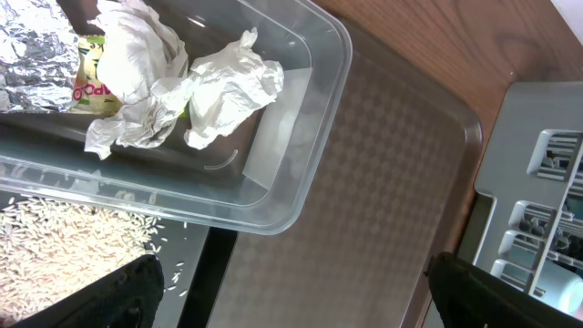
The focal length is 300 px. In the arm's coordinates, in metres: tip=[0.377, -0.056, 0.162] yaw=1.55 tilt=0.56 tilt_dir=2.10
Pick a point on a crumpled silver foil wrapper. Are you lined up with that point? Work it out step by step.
Crumpled silver foil wrapper: at (37, 46)
Where the gripper would land: (217, 196)
Gap right in the image ≈ -0.088 m
Gap up in the image ≈ 0.088 m
Image right, in the arm's axes = (cos(yaw), sin(yaw)) = (cos(1.55), sin(1.55)) = (0.021, 1.000)
Image up, in the arm's axes = (-sin(yaw), cos(yaw)) = (-1.000, 0.021)
Move = gap right * image right + gap up * image up = -0.088 * (0.021, 1.000) + 0.088 * (-1.000, 0.021) = (-0.090, -0.086) m
Goal = tip + move = (0.377, -0.056) + (-0.090, -0.086) = (0.287, -0.142) m
Length of the move = sqrt((-0.090)^2 + (-0.086)^2) = 0.124 m
Lined up (within 0.02 m)? 0.124 >= 0.02, so no
